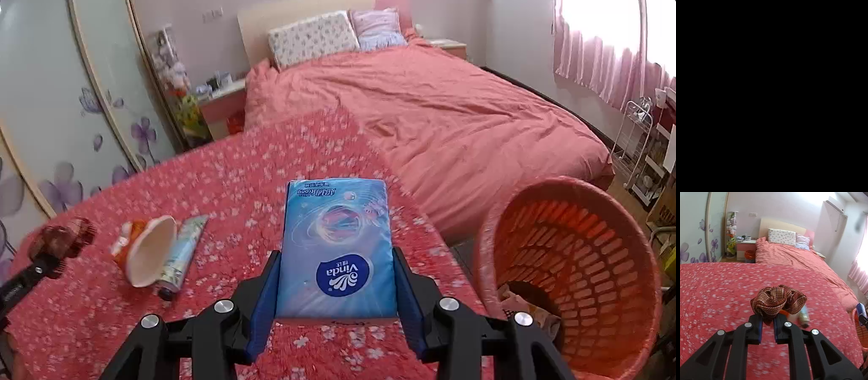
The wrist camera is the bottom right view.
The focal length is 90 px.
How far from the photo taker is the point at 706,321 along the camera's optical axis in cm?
15.9

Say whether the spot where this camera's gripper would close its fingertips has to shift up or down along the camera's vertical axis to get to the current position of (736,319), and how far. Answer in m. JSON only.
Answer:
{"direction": "down", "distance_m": 0.045}

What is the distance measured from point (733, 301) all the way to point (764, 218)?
2.08 meters

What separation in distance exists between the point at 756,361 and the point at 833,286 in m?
1.15

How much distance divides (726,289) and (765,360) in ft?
0.76

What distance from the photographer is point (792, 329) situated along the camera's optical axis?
0.07 m

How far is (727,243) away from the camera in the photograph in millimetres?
1681

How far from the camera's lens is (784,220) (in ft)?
5.55

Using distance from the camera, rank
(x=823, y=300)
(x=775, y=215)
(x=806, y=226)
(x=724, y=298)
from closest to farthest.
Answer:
(x=724, y=298) → (x=823, y=300) → (x=775, y=215) → (x=806, y=226)

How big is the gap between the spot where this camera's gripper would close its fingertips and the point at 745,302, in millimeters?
130

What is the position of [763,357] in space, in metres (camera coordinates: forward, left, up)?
(0.139, 0.019, -0.148)

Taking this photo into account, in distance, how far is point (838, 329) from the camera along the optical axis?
22.0 centimetres

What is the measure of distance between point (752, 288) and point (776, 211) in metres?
2.11

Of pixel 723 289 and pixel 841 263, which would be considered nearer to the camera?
pixel 723 289

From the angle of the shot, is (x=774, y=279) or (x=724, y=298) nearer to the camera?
(x=724, y=298)

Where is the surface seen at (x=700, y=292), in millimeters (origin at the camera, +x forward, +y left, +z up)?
(216, 236, -21)

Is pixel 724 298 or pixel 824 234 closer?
pixel 724 298

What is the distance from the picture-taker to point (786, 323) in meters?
0.08

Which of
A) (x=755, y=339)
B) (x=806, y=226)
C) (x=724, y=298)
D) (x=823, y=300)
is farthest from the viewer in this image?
(x=806, y=226)

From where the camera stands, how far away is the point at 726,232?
60.06 inches

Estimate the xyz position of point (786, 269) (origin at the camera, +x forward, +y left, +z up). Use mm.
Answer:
(435, -63, 81)

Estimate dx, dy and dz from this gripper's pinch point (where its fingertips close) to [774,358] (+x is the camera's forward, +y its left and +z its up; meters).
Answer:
(0.011, -0.013, -0.117)

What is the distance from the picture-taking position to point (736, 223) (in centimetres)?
152.3

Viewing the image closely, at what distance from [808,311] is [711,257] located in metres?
1.73

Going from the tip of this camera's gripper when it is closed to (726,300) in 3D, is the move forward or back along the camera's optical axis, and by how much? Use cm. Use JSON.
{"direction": "forward", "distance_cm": 9.5}

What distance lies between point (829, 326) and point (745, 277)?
347mm

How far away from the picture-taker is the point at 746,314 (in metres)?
0.21
